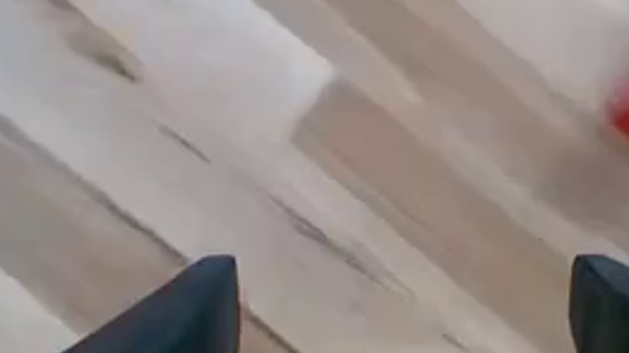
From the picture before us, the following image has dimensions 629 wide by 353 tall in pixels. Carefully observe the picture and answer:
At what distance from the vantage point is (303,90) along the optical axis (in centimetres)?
29.2

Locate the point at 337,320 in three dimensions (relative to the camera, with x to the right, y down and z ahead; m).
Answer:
(0.009, 0.052, 0.285)

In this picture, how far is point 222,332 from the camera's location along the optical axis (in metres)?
0.095

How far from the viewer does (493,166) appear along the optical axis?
0.957ft

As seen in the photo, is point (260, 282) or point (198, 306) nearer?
point (198, 306)

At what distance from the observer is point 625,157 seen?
0.293 meters

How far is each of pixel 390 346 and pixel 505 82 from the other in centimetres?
10.8

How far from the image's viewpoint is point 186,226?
286 millimetres

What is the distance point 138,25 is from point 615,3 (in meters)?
0.184

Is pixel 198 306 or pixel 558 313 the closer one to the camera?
pixel 198 306

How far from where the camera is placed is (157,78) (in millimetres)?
291

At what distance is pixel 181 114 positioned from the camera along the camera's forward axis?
29.0 cm

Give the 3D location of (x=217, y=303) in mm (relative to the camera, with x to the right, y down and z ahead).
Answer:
(-11, 15, 93)

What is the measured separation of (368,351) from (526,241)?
71mm

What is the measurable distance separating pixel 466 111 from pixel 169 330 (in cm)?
22.8

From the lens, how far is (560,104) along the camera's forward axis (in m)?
0.294

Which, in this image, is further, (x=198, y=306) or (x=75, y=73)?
(x=75, y=73)

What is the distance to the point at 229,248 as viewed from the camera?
0.939 ft

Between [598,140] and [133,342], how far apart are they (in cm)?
25.1

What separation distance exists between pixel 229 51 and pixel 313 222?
71 millimetres

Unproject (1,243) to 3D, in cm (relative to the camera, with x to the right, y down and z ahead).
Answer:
(-11.2, 2.4, 28.4)
